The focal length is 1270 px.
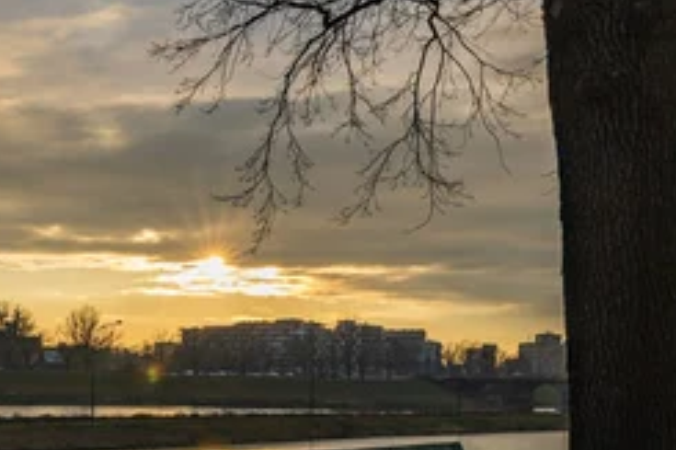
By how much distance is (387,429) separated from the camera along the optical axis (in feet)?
250

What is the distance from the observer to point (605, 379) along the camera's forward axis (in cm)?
1097

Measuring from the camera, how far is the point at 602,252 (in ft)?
35.9

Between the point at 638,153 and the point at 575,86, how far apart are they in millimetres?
753

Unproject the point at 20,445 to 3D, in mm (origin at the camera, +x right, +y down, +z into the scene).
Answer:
(-12964, 9051, 50634)

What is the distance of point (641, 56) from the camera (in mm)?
10995

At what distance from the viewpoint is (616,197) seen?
35.9 feet

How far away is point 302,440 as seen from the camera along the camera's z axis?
222ft

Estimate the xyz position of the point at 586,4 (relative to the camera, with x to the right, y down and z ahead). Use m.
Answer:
(2.01, -1.81, 10.99)

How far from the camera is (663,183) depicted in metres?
11.1

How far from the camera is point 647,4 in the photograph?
11.1 meters

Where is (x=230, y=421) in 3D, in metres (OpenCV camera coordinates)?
(-5.93, 10.84, 69.72)

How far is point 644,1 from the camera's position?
11.1 m

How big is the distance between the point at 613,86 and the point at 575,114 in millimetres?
385
